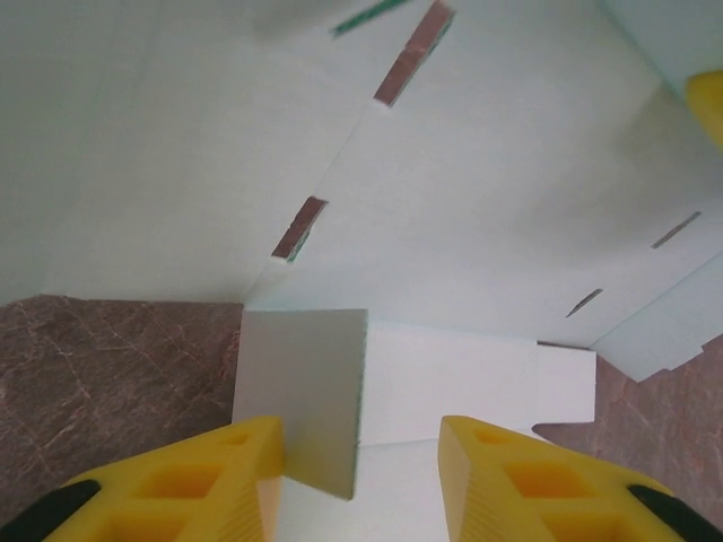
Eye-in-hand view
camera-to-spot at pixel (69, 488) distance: 6.2 cm
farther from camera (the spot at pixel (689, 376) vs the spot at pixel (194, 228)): the spot at pixel (689, 376)
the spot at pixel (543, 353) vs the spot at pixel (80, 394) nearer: the spot at pixel (80, 394)
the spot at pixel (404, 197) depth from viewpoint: 11.0 cm
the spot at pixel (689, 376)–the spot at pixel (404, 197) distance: 30.9 cm
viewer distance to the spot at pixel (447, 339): 17.0 cm
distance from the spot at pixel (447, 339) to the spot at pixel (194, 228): 10.9 cm
